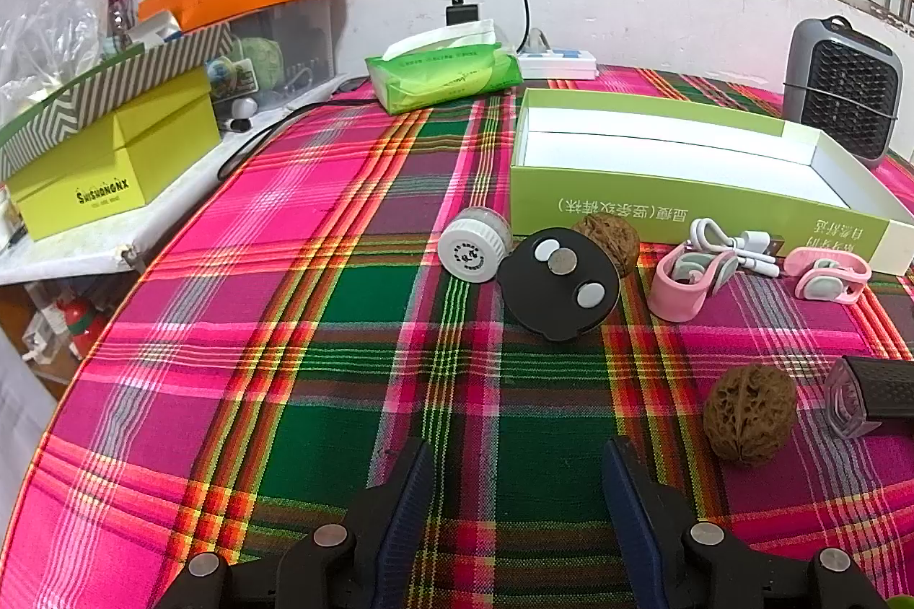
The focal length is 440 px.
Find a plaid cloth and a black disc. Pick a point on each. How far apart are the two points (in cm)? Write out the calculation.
Plaid cloth: pixel (300, 333), depth ≈ 16.4 cm
Black disc: pixel (540, 300), depth ≈ 15.9 cm
Difference in the image plane ≈ 9.7 cm
Depth difference = 16.4 - 15.9 = 0.5 cm
Straight-line distance = sqrt(difference in the image plane^2 + depth difference^2) = sqrt(9.7^2 + 0.5^2) = 9.7 cm
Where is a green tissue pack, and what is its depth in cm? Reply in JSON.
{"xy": [420, 79], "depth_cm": 34.5}
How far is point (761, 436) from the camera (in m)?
0.11
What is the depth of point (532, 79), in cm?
44.7
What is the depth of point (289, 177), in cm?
27.0
